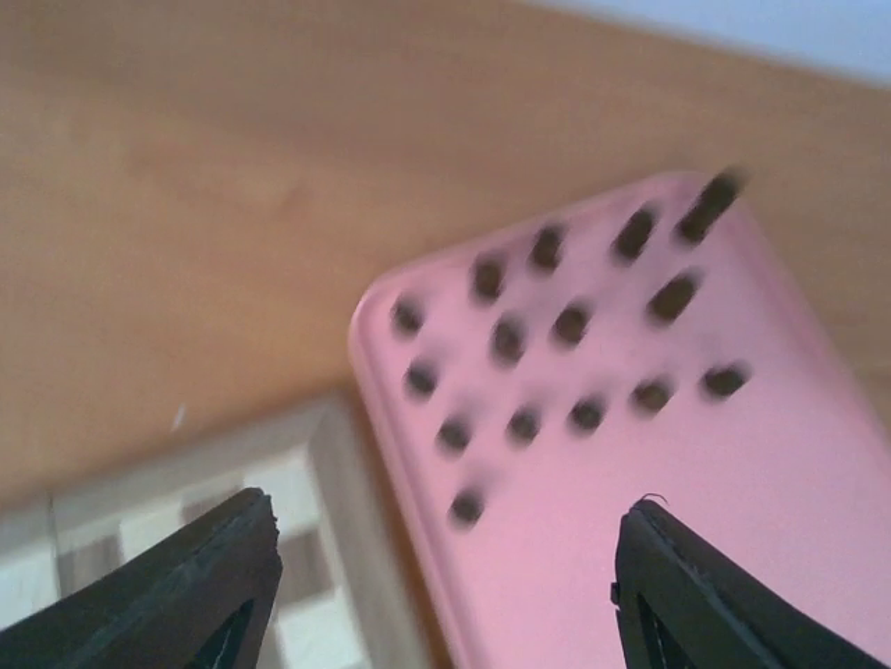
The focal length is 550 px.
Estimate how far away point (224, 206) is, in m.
0.328
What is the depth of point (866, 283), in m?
0.293
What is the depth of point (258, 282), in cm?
31.1
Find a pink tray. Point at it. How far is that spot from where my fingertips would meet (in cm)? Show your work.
Where the fingertips would meet: at (452, 527), depth ≈ 9.5 cm
Pink tray: at (774, 470), depth ≈ 26.2 cm
Ahead = object depth − fingertip depth = 26.2 − 9.5 = 16.7 cm
Right of the fingertips ≈ 15.9 cm
Down from the fingertips ≈ 3.3 cm
Straight-line distance = √(ahead² + right² + down²) = √(16.7² + 15.9² + 3.3²) = 23.3 cm
